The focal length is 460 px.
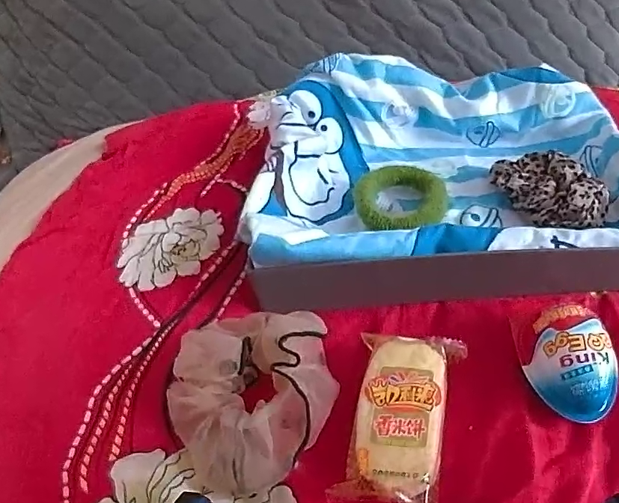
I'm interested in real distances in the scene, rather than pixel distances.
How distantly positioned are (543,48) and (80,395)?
28.09 inches

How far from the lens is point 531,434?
186 millimetres

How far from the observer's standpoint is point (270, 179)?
0.327 metres

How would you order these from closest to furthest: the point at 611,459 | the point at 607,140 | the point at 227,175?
the point at 611,459, the point at 607,140, the point at 227,175

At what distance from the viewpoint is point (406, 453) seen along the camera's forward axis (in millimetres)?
183

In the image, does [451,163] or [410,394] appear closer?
[410,394]

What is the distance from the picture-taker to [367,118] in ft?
1.356

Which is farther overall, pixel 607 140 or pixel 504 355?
pixel 607 140

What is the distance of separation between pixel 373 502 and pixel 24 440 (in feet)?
0.705

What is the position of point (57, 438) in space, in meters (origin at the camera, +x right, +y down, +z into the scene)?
(-0.156, 0.097, 0.230)

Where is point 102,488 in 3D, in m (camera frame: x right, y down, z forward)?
(-0.116, 0.114, 0.205)

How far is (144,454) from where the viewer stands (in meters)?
0.221

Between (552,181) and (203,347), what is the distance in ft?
0.871

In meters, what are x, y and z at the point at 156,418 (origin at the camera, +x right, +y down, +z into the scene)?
(-0.089, 0.087, 0.237)

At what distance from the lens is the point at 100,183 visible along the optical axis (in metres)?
0.450

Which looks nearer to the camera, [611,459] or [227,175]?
[611,459]

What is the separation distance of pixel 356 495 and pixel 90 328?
21.6cm

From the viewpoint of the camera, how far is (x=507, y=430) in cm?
19.2

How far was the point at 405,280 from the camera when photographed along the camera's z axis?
267 millimetres

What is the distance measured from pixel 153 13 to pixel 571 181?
0.603 metres

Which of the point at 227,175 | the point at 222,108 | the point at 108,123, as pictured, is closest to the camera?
the point at 227,175

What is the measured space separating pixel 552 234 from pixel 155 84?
60.7 cm

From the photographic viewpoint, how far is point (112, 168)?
475 mm
